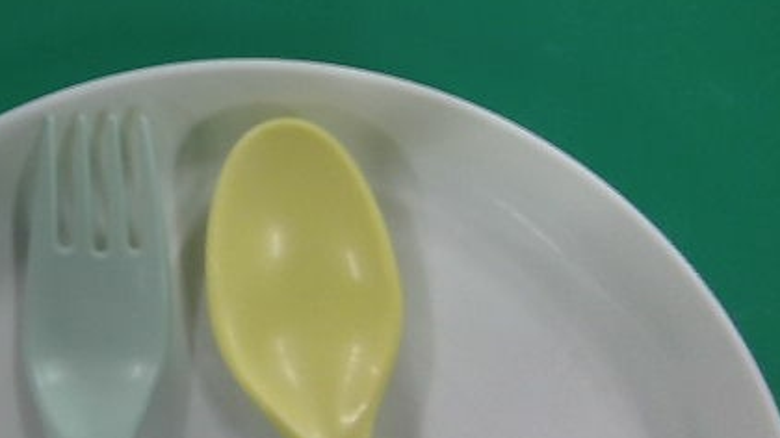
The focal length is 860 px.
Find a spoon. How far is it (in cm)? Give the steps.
Location: (303, 279)
Opposite edges: (232, 373), (393, 363)
Size in pixels = sqrt((393 - 232)^2 + (373 - 363)^2) = 161 px
Real size ≈ 2.7 cm
Distance = focal length * real size / size in pixels = 860 * 2.7 / 161 = 14.4 cm
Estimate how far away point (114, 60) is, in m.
0.160
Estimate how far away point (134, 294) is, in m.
0.146
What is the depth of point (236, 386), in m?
0.151
